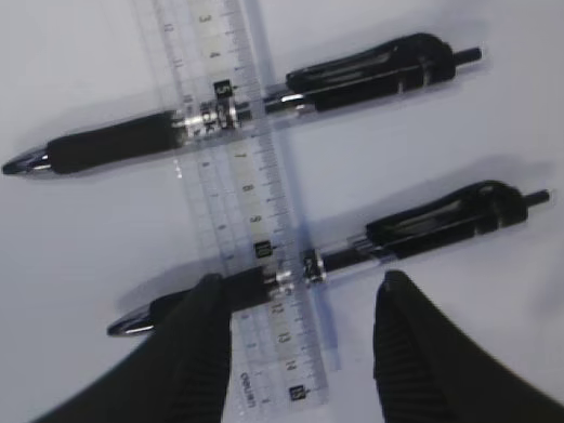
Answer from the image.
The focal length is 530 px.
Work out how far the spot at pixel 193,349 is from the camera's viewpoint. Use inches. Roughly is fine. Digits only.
3
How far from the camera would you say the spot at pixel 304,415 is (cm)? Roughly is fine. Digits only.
20
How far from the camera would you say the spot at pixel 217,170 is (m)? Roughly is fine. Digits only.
0.16
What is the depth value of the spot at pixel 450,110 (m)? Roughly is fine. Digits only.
0.17
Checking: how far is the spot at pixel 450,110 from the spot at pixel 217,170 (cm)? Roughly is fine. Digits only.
8
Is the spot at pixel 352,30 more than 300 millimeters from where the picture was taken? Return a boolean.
false
